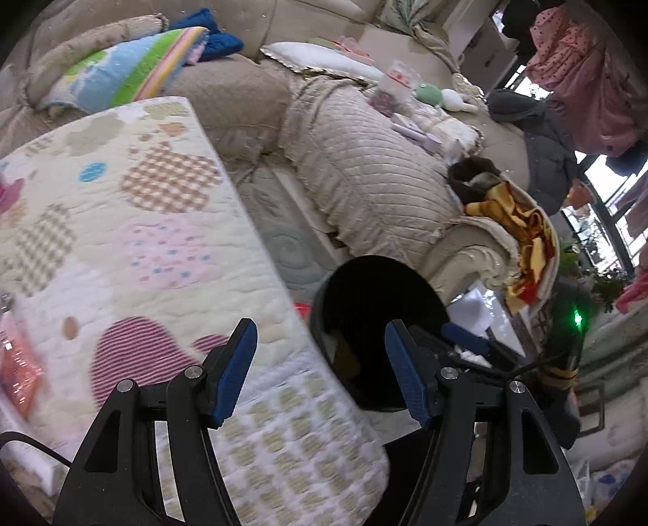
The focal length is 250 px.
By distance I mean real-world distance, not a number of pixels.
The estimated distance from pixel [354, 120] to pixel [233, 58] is 70 cm.
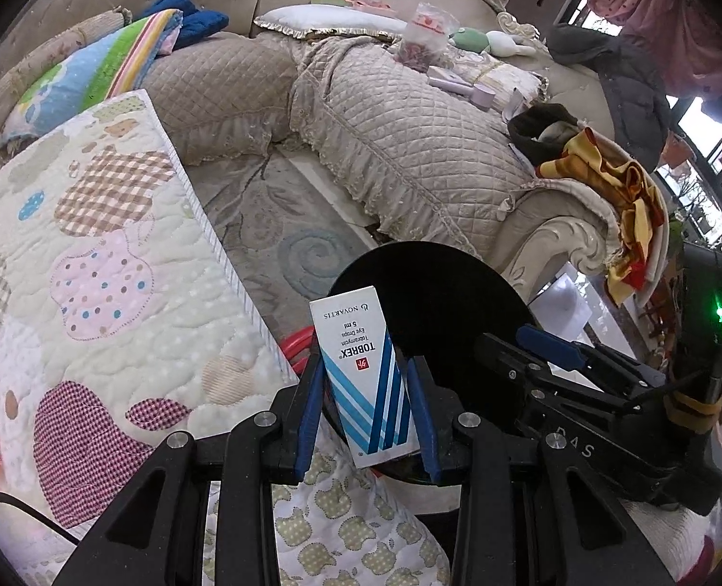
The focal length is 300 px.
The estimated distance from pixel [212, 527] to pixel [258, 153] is 110 cm.
